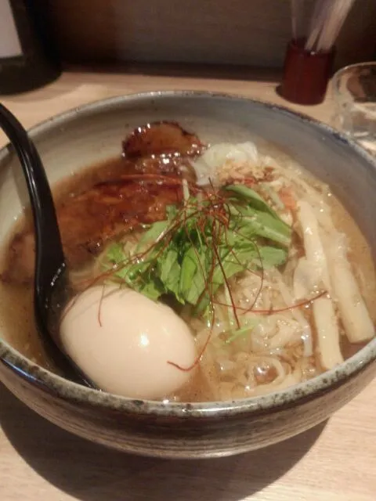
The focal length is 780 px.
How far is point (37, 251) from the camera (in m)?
0.351
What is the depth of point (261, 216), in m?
0.367
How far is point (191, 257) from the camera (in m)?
0.346
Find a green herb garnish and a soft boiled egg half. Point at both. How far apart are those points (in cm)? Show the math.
Green herb garnish: pixel (203, 247), depth ≈ 35.2 cm
Soft boiled egg half: pixel (128, 343), depth ≈ 31.7 cm
Gap in the image plane ≈ 5.0 cm
Depth gap = 35.2 − 31.7 = 3.5 cm
Straight-line distance = √(gap in the image plane² + depth gap²) = √(5.0² + 3.5²) = 6.1 cm
